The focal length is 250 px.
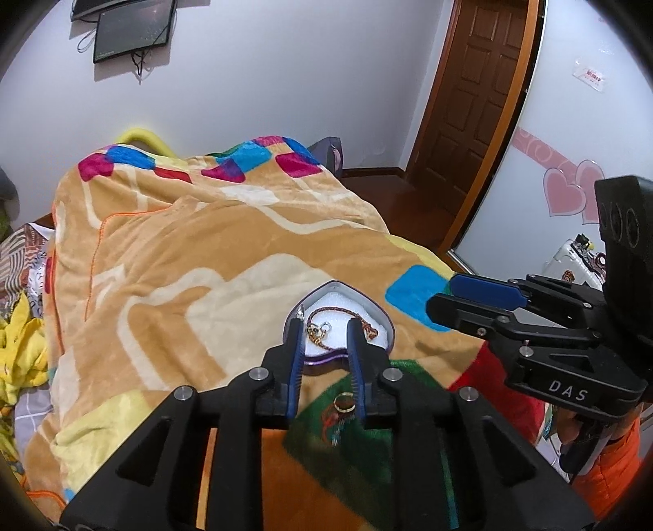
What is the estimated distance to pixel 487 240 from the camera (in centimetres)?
106.2

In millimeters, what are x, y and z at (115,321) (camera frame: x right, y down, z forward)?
(-232, 63, 196)

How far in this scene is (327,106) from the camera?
1.406 metres

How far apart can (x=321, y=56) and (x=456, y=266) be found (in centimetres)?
145.5

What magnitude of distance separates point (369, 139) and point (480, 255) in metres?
1.233

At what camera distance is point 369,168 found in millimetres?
2011

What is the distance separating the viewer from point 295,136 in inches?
57.46

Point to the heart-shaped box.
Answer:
(377, 304)

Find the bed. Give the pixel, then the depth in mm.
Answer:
[171, 244], 274 mm

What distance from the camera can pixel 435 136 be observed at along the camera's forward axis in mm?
1721

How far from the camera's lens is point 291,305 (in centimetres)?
27.0

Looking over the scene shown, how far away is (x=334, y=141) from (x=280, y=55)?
62.8cm

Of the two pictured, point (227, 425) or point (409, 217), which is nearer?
point (227, 425)

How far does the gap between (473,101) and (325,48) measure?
1.103 metres

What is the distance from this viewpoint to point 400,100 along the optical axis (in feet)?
5.368

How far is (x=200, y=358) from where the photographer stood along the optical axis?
0.203 m

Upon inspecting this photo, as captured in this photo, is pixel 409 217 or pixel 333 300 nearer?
pixel 333 300

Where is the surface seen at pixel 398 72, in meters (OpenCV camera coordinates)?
(0.533, -1.429, 1.429)

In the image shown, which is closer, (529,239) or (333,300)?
(333,300)
